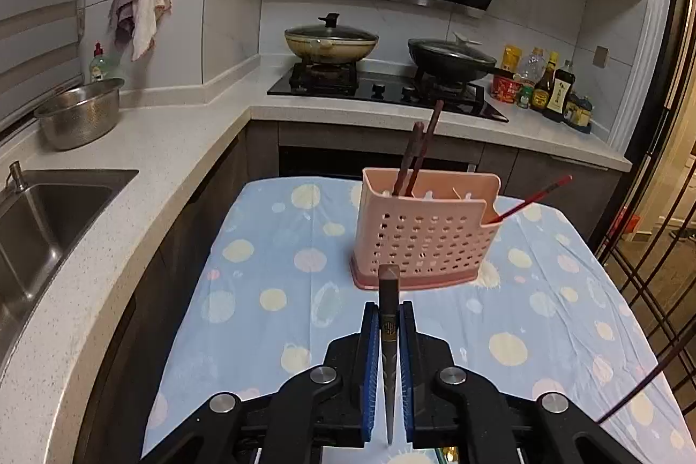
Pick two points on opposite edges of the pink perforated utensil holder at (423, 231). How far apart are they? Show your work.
Actual span ≈ 15.8 cm
Edge pixels: (423, 288), (428, 170)
Span in pixels = √((428 - 423)² + (288 - 170)²) = 118 px
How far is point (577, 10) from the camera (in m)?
1.14
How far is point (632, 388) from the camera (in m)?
0.33
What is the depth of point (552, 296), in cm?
46.5
